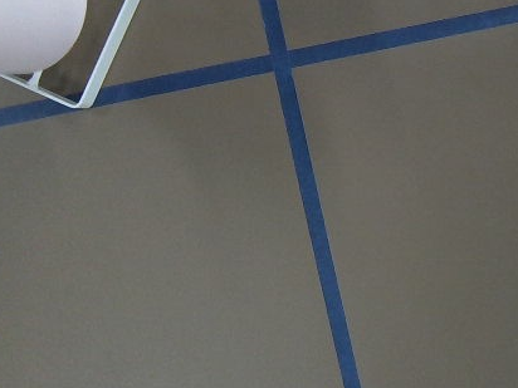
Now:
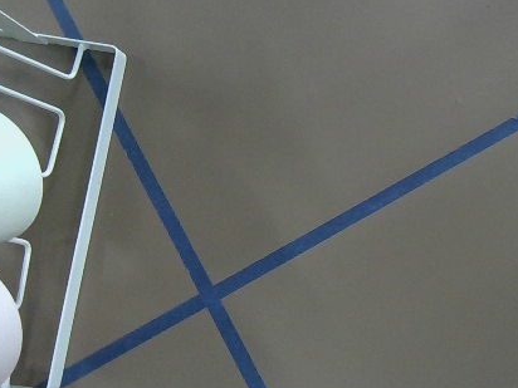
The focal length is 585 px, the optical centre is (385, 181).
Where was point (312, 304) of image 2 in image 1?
[389, 106]
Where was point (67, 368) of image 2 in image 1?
[104, 88]
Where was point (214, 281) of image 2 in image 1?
[290, 46]
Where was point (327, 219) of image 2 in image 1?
[434, 19]
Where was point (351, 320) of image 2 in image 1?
[424, 137]
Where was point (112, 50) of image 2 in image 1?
out of view
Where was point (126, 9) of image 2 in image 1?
out of view
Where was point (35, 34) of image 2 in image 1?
out of view
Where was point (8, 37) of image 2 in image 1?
out of view
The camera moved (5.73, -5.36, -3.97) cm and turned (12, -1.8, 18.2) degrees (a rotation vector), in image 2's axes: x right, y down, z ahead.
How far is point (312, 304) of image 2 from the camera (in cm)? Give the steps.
In image 1: (389, 106)
Lens distortion: small
With the camera's turn undone = (389, 106) rotated by (-12, 1.8, -18.2) degrees = (403, 227)
Disparity in x = 403 − 312 = 91 px
Pixels from centre = 403 − 385 = 18 px
Depth = (focal length × move right − pixels from centre × move ahead) ÷ disparity = (585 × 5.73 − 18 × (-3.97)) ÷ 91 = (3352.05 − (-71.46)) ÷ 91 = 3423.51 ÷ 91 = 37.6 cm
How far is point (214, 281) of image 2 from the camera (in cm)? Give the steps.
In image 1: (290, 46)
Lens distortion: small
With the camera's turn undone = (290, 46) rotated by (-12, 1.8, -18.2) degrees = (293, 202)
Disparity in x = 293 − 214 = 79 px
Pixels from centre = 293 − 385 = -92 px
Depth = (focal length × move right − pixels from centre × move ahead) ÷ disparity = (585 × 5.73 − (-92) × (-3.97)) ÷ 79 = (3352.05 − 365.24) ÷ 79 = 2986.81 ÷ 79 = 37.8 cm
